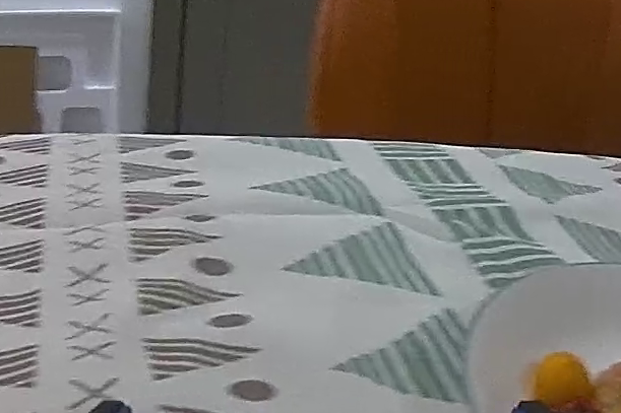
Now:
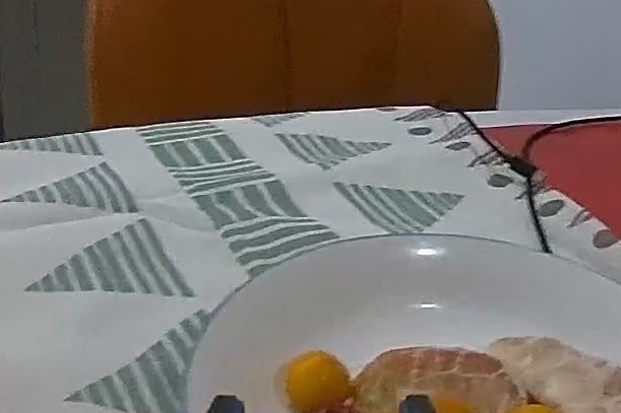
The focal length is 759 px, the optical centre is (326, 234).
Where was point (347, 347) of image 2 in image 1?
[589, 354]
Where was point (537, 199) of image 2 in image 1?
out of view
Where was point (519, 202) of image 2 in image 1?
out of view
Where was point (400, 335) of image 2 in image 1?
out of view
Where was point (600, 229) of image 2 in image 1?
out of view
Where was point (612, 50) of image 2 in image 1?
out of view
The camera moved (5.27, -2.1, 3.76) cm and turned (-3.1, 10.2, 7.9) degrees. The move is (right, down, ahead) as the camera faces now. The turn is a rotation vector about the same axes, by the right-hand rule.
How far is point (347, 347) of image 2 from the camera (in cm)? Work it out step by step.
Match in image 1: (589, 354)
Lens distortion: too large to triangulate
Estimated depth ≈ 30.2 cm
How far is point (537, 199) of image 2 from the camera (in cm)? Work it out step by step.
Match in image 1: out of view, so can't triangulate
Estimated depth ≈ 45.1 cm
